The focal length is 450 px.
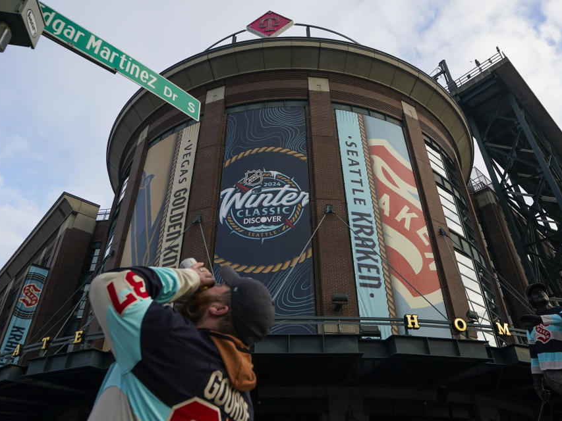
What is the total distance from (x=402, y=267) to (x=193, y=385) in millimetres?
17057

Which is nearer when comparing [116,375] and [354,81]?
[116,375]

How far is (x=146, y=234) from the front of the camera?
21546 millimetres

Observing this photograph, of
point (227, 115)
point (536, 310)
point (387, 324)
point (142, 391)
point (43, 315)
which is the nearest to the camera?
point (142, 391)

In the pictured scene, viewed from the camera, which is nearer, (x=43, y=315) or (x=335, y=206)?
(x=335, y=206)

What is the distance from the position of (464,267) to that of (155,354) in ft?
70.4

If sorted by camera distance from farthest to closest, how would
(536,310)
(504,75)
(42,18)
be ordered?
(504,75) > (536,310) > (42,18)

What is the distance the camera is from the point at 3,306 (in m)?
39.4

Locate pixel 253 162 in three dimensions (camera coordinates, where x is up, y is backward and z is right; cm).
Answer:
(223, -2082, -124)

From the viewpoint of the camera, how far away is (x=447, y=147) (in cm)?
2756

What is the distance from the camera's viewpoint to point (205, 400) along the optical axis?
7.80 feet

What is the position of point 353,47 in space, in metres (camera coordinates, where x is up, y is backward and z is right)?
(8.63, -23.81, 3.82)

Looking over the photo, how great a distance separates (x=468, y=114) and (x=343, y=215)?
918 inches

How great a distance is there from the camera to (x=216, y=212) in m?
19.9

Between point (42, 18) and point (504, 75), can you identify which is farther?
point (504, 75)

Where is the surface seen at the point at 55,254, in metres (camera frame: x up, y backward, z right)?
(-3.14, -32.66, -16.23)

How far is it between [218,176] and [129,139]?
399 inches

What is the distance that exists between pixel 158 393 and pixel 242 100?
22290mm

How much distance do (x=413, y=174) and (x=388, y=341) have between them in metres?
10.6

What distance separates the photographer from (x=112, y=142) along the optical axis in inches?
1139

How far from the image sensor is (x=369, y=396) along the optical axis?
1581 centimetres

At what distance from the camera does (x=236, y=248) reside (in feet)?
60.5

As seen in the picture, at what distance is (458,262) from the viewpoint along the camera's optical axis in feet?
69.3
